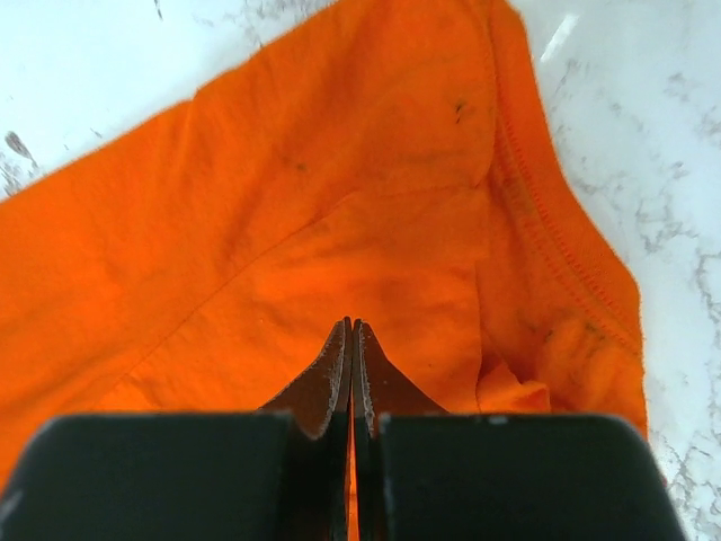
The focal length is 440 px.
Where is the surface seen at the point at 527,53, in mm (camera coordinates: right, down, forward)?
(66, -84, 169)

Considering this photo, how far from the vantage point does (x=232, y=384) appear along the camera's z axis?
192 millimetres

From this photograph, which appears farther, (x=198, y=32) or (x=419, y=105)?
(x=198, y=32)

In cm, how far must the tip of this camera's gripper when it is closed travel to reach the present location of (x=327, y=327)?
4.2

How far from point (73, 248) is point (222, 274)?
0.074 m

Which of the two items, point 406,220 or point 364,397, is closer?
point 364,397

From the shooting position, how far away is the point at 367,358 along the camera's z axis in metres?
0.108

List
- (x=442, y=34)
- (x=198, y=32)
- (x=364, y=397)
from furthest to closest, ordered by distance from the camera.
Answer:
1. (x=198, y=32)
2. (x=442, y=34)
3. (x=364, y=397)

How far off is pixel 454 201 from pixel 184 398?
0.144 m

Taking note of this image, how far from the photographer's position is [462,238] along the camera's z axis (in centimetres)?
17.6

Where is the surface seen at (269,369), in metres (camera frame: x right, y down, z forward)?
(-0.038, 0.042, 0.191)

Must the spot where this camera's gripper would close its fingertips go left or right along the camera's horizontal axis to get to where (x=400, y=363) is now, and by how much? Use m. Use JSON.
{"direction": "right", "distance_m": 0.020}

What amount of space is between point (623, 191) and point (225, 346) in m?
0.177

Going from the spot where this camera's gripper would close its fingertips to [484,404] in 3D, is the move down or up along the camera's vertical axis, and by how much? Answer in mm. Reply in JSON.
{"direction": "down", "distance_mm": 32}

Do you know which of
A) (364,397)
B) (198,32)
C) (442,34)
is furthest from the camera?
(198,32)

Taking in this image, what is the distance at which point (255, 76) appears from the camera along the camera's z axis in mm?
179

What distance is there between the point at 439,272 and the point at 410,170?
0.141 ft

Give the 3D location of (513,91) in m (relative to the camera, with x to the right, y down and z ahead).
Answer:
(0.060, -0.070, 0.170)

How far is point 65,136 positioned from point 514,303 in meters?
0.214

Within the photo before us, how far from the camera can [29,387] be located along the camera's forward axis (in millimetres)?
214

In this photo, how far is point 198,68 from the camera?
7.46 inches

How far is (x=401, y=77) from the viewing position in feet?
0.556

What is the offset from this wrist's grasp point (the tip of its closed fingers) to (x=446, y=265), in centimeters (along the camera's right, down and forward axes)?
(3.8, -2.3, 3.2)

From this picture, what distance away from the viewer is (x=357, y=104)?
17.6 cm

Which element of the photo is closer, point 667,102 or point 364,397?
point 364,397

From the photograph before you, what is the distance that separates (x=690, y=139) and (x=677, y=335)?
78 millimetres

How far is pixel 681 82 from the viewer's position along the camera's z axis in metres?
0.168
